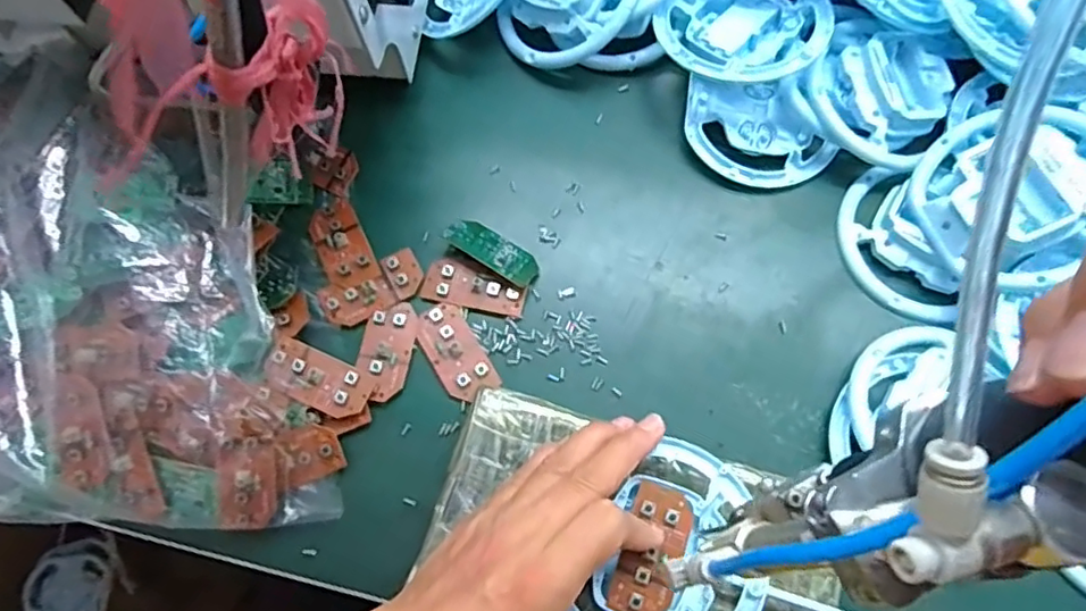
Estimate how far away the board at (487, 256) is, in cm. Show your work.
Edges: (450, 225), (536, 278)
Real size: about 6.1 cm
Size in pixels = sqrt((536 - 450)^2 + (278 - 225)^2) = 101 px
Focal length: about 690 px
Depth = focal length * real size / size in pixels = 690 * 6.1 / 101 = 41.7 cm
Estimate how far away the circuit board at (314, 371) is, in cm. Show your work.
Edges: (271, 358), (366, 403)
Real size: about 5.8 cm
Size in pixels = sqrt((366 - 271)^2 + (403 - 358)^2) = 105 px
Depth = focal length * real size / size in pixels = 690 * 5.8 / 105 = 38.1 cm
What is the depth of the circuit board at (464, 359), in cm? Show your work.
Edges: (421, 312), (472, 401)
Real size: about 5.9 cm
Size in pixels = sqrt((472 - 421)^2 + (401 - 312)^2) = 103 px
Depth = focal length * real size / size in pixels = 690 * 5.9 / 103 = 39.5 cm
